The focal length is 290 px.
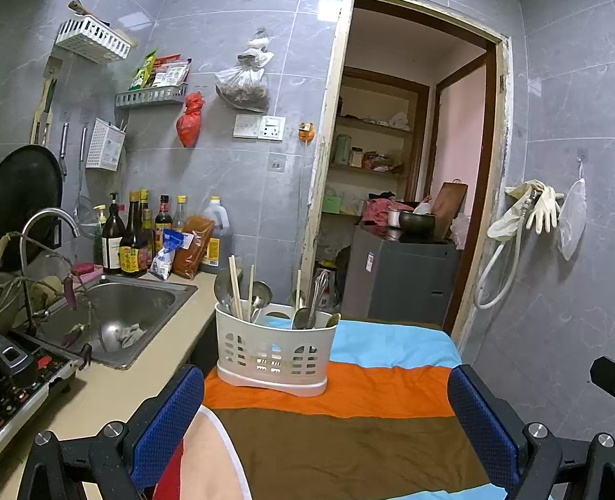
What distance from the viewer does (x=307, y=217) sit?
102.0cm

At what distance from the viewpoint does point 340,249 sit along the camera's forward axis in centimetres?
226.5

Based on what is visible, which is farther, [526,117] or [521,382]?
[526,117]

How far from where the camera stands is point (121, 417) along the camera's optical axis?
0.30 meters

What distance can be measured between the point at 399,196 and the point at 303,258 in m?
1.54

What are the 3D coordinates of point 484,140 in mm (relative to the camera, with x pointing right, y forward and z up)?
(772, 1059, 516)

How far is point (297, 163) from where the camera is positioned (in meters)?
0.98

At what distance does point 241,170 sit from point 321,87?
0.41 metres

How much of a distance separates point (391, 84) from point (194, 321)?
2274mm

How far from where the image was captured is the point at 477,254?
3.547 ft

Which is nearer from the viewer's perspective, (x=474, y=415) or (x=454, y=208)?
(x=474, y=415)

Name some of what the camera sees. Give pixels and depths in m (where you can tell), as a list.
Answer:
- white slotted utensil caddy (274, 356): 0.410 m
- steel sink (132, 315): 0.768 m
- open doorway (407, 178): 2.229 m
- striped cloth (350, 443): 0.326 m
- whisk (318, 291)
- tap (23, 258)

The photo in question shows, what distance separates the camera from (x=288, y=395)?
417 mm

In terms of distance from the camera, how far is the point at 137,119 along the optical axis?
91.1 cm

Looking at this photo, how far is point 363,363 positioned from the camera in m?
0.55

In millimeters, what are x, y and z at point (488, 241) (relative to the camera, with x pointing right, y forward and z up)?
(739, 1032, 53)

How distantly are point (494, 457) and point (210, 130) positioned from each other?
1086mm

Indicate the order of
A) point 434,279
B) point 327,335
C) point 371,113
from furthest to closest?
1. point 371,113
2. point 434,279
3. point 327,335
